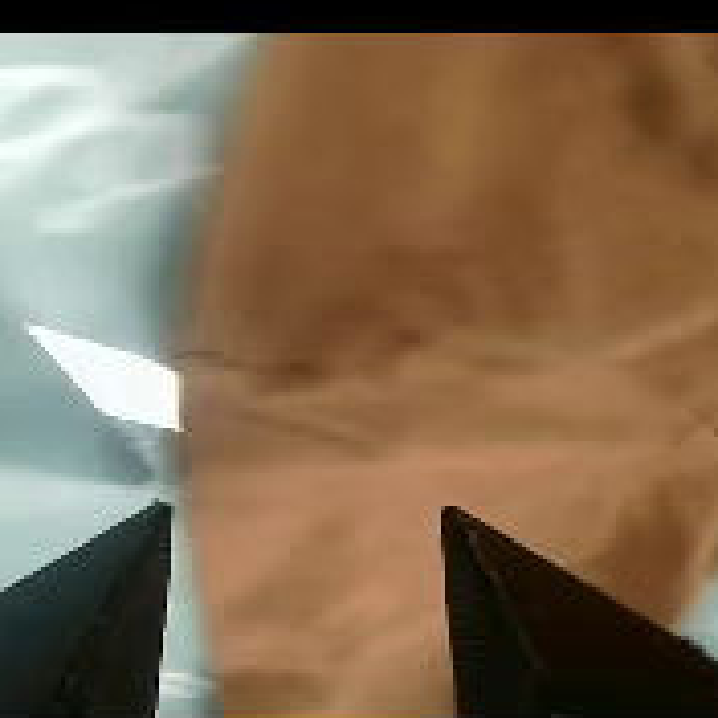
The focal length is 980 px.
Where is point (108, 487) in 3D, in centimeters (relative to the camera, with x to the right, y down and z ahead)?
(-4.6, 2.4, 18.0)

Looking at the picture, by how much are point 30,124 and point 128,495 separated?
0.257 feet

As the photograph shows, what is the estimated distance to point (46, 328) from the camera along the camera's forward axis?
0.151 meters

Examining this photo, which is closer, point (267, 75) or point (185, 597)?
point (267, 75)

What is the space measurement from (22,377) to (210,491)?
52mm

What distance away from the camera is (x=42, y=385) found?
0.158 meters

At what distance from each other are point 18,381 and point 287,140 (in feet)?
0.188

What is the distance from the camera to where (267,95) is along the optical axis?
0.474 ft

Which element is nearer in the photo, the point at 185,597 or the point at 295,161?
the point at 295,161

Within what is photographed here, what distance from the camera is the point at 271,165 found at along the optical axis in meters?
0.152

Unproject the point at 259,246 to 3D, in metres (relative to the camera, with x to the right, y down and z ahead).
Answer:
(-0.016, -0.018, 0.161)

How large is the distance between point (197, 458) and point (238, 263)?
4.5cm

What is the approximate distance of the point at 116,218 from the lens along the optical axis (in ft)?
0.476

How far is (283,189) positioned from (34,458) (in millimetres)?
63

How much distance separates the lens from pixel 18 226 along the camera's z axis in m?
0.138

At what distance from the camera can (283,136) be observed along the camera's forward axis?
150 mm

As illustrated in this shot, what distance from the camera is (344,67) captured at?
0.148 meters

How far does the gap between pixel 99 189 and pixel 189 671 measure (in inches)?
5.43

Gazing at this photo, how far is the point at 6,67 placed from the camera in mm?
123

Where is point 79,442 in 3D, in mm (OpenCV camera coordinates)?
(-49, 15, 169)
